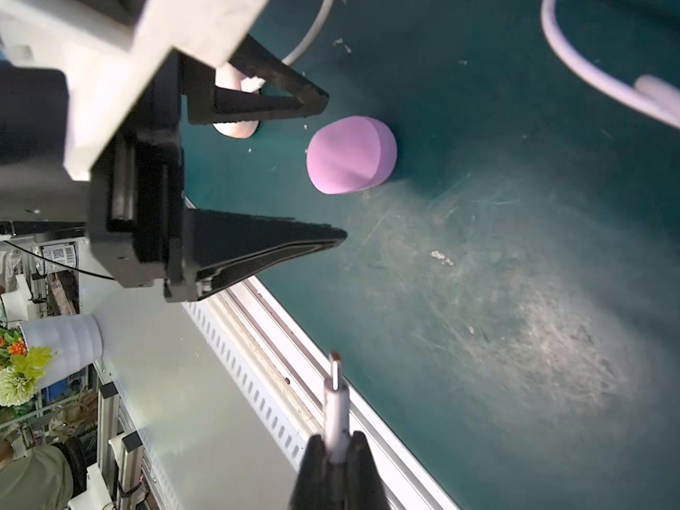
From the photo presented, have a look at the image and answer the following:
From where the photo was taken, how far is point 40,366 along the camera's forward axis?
62.1 centimetres

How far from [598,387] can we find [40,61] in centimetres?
25.0

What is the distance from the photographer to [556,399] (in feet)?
0.604

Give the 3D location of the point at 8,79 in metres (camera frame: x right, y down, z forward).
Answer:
(-0.100, -0.049, 0.103)

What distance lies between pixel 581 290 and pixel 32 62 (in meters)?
0.228

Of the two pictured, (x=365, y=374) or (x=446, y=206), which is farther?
(x=365, y=374)

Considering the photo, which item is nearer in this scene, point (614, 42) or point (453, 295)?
point (614, 42)

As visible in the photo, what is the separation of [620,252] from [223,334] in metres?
0.357

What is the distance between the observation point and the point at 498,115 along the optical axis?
18.1 cm

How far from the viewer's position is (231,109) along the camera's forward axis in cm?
16.6

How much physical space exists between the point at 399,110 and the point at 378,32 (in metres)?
0.046

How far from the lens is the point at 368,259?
0.247m

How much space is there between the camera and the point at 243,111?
171mm

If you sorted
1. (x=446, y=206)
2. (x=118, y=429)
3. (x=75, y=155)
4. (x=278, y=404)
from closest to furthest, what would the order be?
(x=75, y=155)
(x=446, y=206)
(x=278, y=404)
(x=118, y=429)

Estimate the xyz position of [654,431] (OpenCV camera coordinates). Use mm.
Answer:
(140, 74, 160)

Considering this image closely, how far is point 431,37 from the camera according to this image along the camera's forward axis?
19.6 cm

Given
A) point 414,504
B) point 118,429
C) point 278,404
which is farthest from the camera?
point 118,429

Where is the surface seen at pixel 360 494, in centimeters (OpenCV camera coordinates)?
(0.4, 4.9, 7.7)

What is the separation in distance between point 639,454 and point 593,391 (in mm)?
30

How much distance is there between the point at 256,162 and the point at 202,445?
37.7 cm

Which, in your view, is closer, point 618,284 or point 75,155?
point 75,155

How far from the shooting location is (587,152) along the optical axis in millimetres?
160

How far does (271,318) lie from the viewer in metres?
0.331
